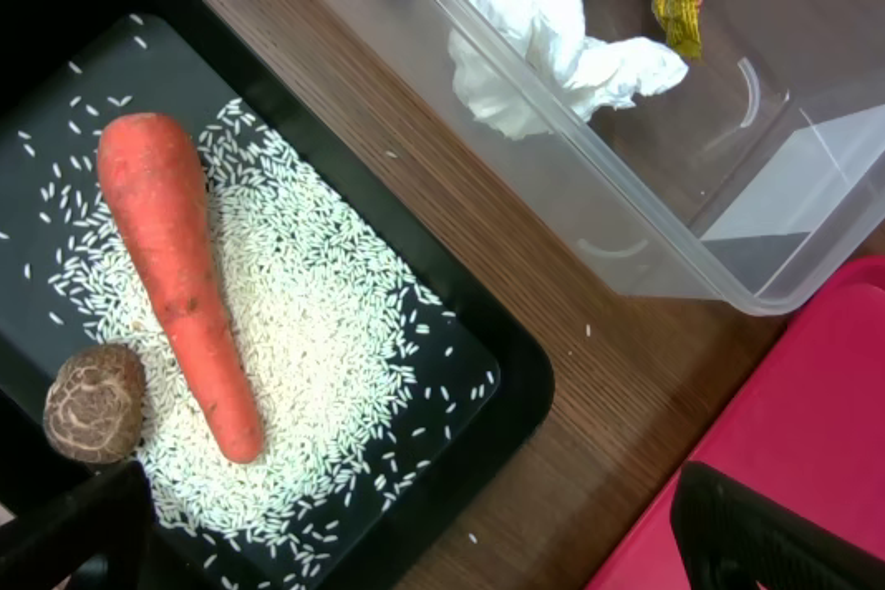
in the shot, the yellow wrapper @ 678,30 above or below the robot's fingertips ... Above
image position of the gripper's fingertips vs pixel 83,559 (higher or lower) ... Higher
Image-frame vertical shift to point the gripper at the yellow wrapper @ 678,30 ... Up
